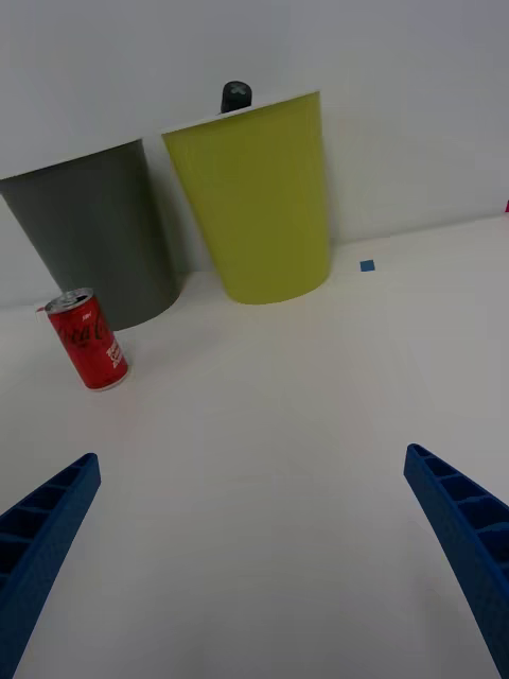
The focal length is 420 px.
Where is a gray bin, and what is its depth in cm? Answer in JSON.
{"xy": [100, 233], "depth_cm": 51.9}
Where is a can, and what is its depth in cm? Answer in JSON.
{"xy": [89, 341], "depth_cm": 43.1}
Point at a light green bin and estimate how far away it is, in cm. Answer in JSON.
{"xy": [261, 195], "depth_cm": 47.5}
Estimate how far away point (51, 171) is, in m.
0.460
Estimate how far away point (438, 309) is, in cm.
44.4
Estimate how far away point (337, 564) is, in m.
0.237
